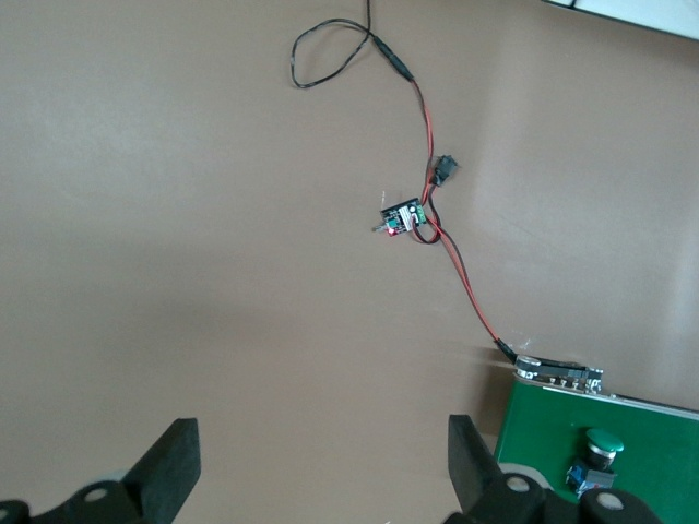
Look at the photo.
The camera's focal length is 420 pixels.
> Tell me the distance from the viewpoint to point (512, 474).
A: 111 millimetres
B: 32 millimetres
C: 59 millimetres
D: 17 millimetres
A
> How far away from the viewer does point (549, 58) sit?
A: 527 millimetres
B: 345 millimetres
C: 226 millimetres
A
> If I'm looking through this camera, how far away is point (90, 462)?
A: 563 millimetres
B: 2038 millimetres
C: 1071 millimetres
A
